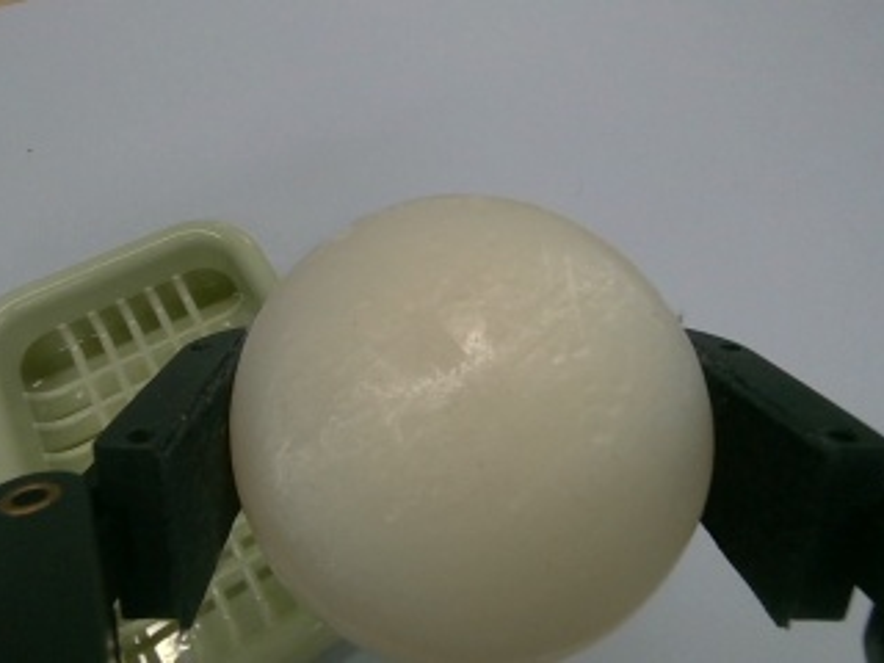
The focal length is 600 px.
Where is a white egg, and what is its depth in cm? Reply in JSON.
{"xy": [476, 437], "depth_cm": 6.8}
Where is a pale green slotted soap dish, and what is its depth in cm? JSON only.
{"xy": [67, 343], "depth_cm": 17.5}
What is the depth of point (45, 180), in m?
0.22
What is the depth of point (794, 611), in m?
0.07
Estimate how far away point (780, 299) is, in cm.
22.0
